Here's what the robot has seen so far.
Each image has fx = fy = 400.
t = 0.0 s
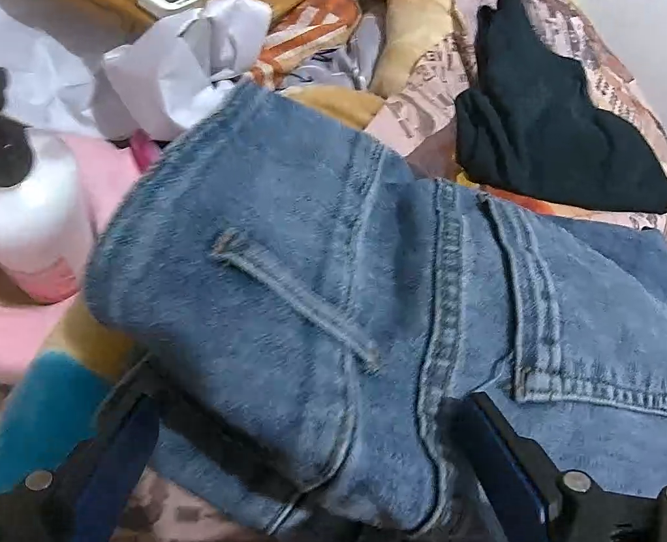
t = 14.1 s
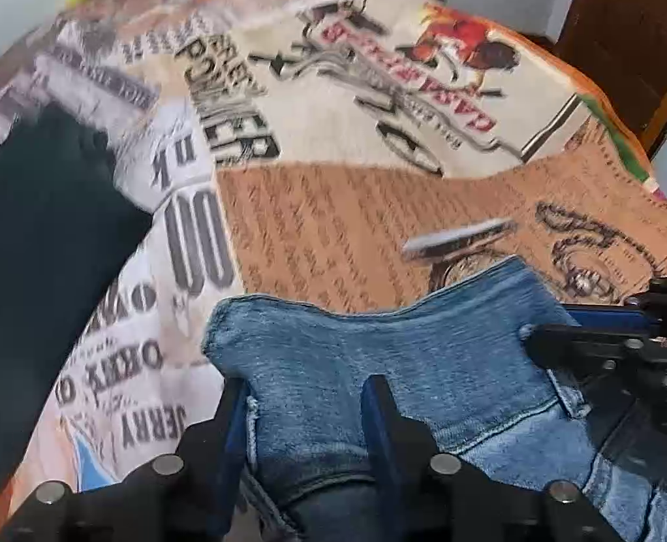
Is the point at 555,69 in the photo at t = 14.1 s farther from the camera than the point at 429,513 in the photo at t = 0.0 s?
Yes.
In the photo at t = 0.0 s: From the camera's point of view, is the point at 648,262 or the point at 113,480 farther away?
The point at 648,262.
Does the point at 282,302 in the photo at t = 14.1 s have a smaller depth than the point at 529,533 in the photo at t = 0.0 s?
No.
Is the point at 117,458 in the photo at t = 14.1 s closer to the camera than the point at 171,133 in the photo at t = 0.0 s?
Yes.
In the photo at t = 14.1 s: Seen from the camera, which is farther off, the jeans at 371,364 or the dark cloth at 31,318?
The dark cloth.
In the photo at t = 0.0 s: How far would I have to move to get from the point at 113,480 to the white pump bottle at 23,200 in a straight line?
146 millimeters.
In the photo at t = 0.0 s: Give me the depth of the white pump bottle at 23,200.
145 millimeters.
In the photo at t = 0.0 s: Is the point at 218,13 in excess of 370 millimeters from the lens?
No.
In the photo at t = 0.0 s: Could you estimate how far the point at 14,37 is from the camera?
244 millimeters.
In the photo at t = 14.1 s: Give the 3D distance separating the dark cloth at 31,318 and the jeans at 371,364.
183 millimeters.
